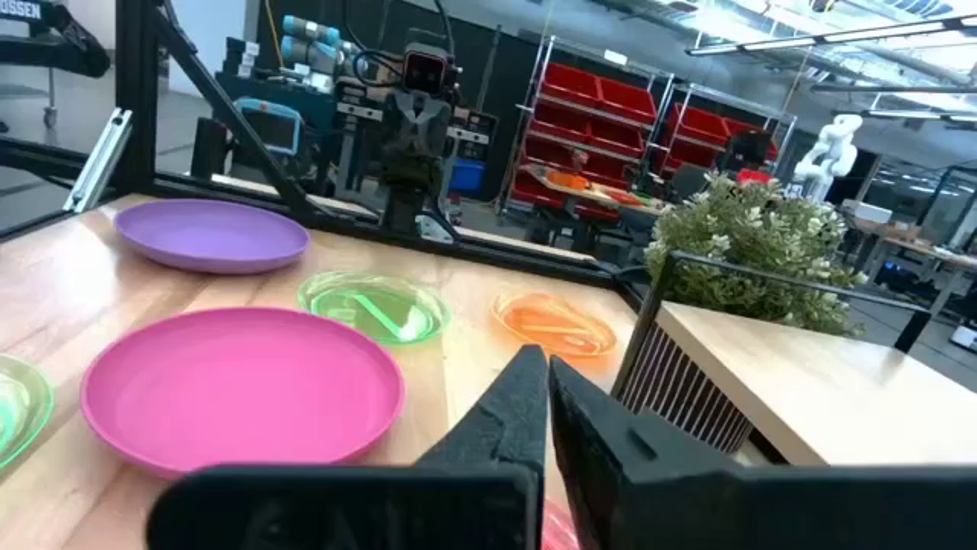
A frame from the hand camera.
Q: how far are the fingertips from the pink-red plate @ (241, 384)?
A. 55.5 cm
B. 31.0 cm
B

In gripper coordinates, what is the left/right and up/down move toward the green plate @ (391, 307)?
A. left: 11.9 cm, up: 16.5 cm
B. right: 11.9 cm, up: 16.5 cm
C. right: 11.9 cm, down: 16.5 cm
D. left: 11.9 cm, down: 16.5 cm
D

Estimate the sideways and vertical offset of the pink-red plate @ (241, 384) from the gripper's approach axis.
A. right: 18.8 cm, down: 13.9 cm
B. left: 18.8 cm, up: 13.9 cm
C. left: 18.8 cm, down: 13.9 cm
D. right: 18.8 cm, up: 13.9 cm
C

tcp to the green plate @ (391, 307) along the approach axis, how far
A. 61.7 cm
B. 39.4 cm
B

